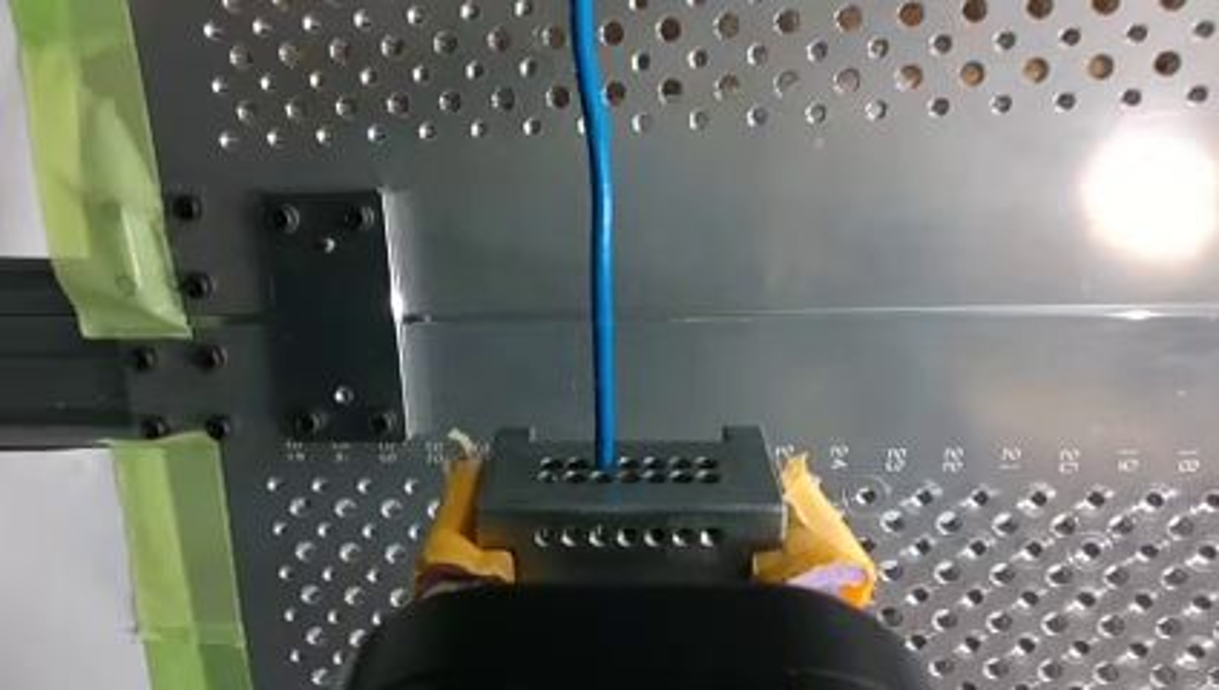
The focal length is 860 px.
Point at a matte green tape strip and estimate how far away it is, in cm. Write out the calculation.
Position in the image: (90, 133)
Opposite edges: (39, 179), (155, 157)
Size in the image = sqrt((155 - 39)**2 + (179 - 157)**2) = 118 px
Actual size ~ 4.9 cm
Depth = focal length * actual size / size in the image = 860 * 4.9 / 118 = 35.7 cm
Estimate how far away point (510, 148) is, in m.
0.317
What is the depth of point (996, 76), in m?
0.288
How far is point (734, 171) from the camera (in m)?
0.307
